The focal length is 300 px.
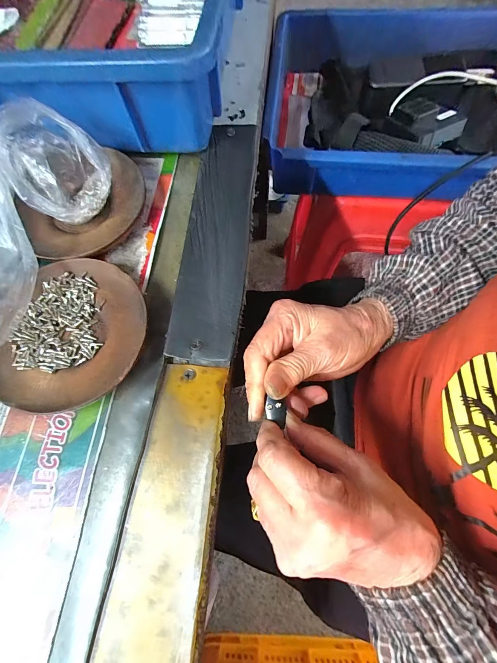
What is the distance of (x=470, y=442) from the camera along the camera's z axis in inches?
7.52

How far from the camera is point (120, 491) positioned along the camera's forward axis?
181 millimetres

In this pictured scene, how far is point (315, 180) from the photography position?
1.375 ft

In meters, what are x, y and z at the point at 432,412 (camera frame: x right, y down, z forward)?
(0.137, 0.062, 0.221)

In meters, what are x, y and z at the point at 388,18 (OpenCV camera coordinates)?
(0.206, -0.457, 0.484)

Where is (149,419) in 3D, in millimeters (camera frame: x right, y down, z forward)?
(-67, 61, 199)

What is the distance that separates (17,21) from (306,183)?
0.359 meters

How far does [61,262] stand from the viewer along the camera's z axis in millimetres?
235

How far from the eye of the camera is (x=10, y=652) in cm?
15.3

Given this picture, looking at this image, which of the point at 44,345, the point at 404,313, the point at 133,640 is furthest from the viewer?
the point at 404,313

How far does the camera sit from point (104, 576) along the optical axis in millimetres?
164

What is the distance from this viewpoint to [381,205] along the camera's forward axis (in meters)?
0.449

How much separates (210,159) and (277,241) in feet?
2.659

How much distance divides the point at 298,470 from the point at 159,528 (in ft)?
0.324

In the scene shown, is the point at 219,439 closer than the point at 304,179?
Yes

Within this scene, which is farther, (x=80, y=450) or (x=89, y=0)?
(x=89, y=0)

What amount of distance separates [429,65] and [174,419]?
24.27 inches

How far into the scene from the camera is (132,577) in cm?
16.6

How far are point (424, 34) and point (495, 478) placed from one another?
0.635m

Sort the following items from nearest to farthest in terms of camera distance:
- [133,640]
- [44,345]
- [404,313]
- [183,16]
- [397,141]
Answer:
[133,640] < [44,345] < [404,313] < [183,16] < [397,141]

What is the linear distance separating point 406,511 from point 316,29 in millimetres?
645

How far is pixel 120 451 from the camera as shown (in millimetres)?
191

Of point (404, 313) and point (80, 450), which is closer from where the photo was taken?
point (80, 450)
